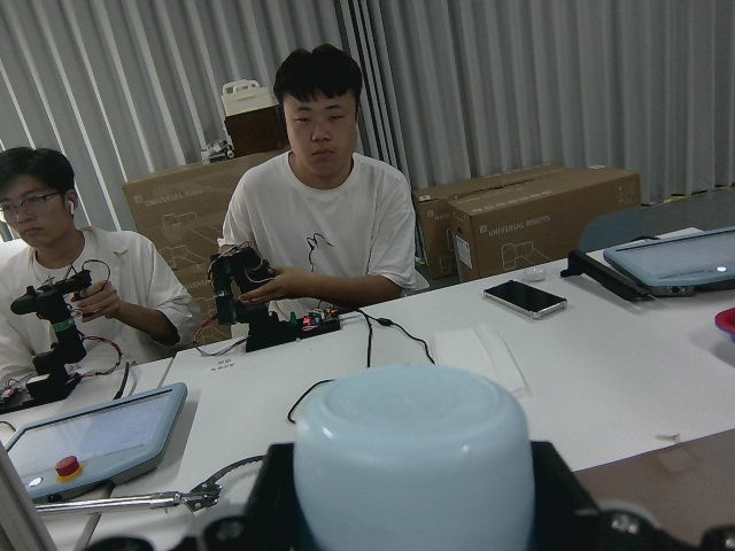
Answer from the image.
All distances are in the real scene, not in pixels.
[INFO] direct distance the spot at pixel x=481, y=251–the spot at pixel x=262, y=68: 1.6 m
[INFO] Euclidean the spot at pixel x=355, y=43–the spot at pixel x=315, y=263: 2.1 m
[INFO] the spot at pixel x=481, y=251 camera range: 2.7 m
